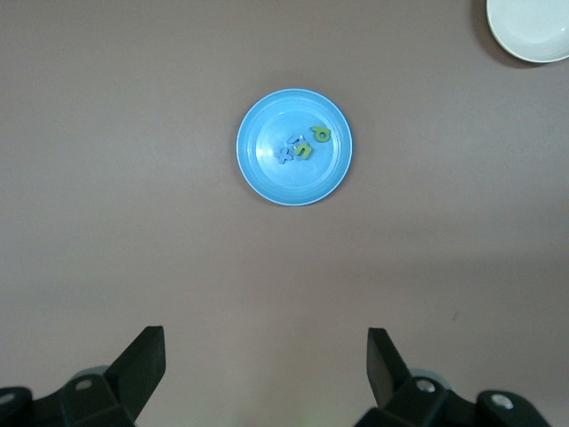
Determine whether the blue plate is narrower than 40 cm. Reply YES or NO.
YES
